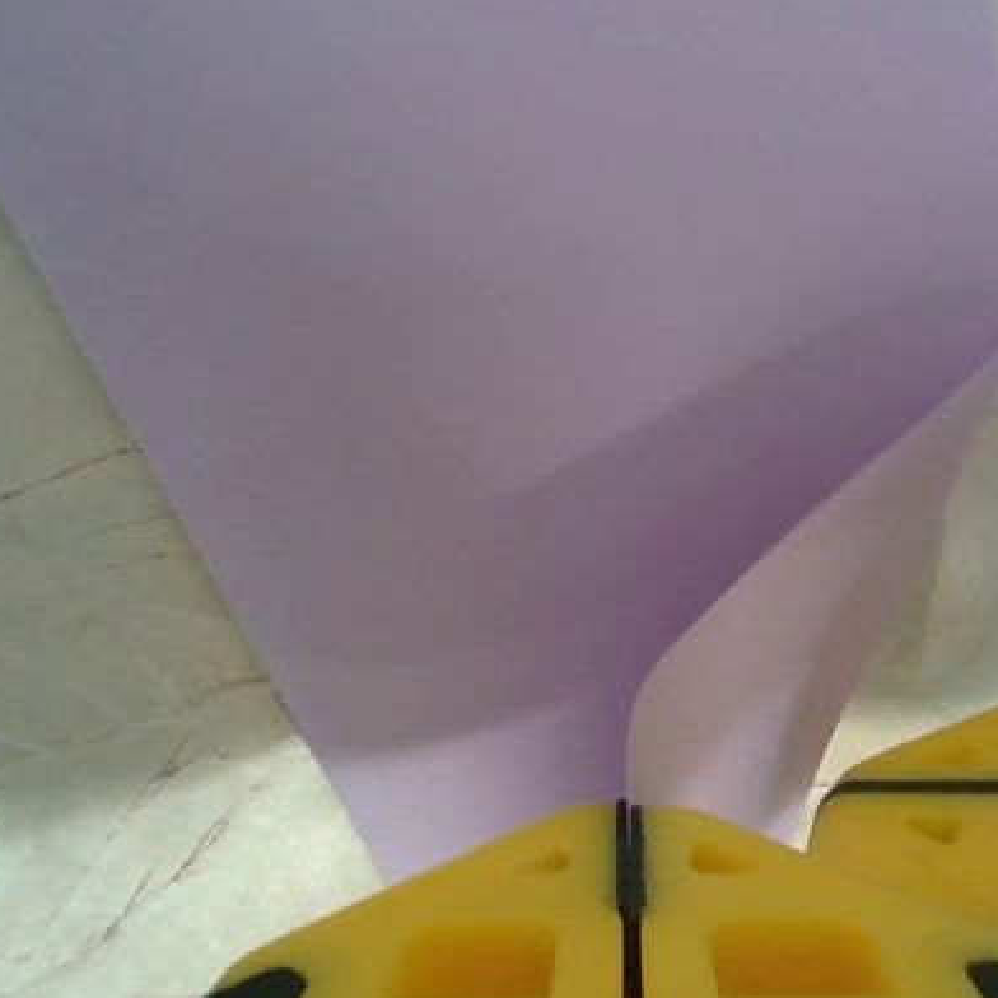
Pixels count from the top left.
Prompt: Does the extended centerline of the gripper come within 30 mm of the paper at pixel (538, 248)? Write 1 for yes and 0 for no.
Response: 0

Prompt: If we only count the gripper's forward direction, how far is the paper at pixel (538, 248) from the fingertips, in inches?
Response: 1.2 in

